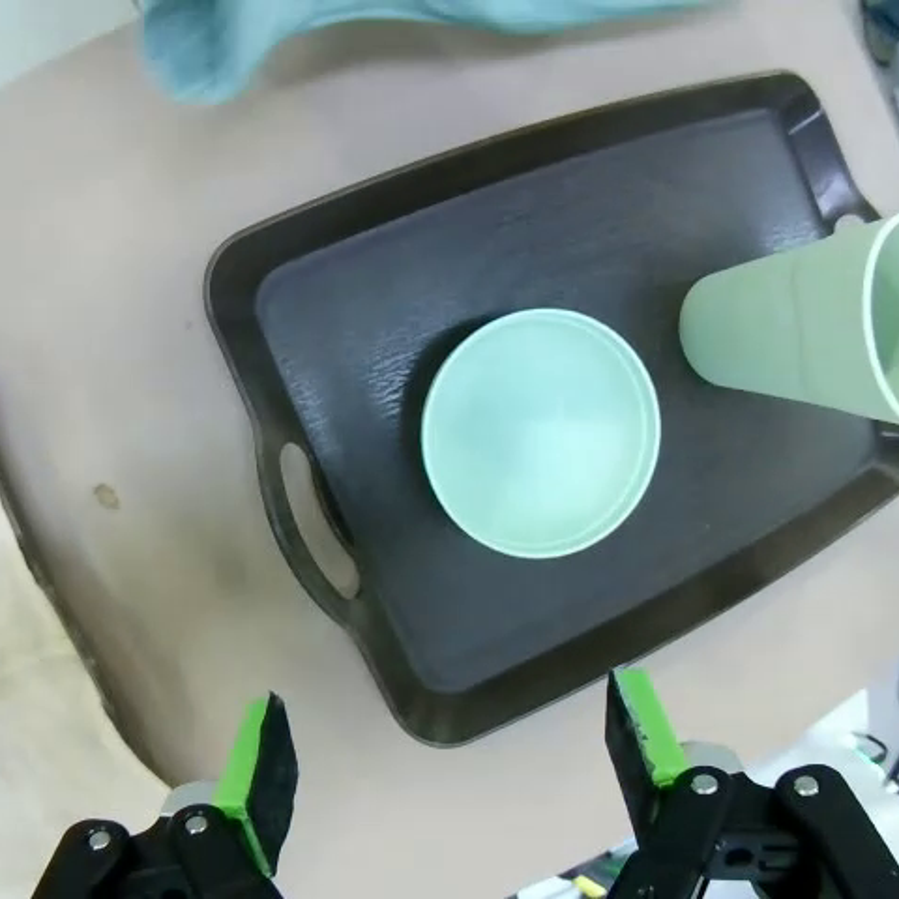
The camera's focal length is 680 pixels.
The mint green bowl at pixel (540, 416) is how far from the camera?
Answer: Close to 32.9 centimetres.
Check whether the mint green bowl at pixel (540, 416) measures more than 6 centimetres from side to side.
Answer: yep
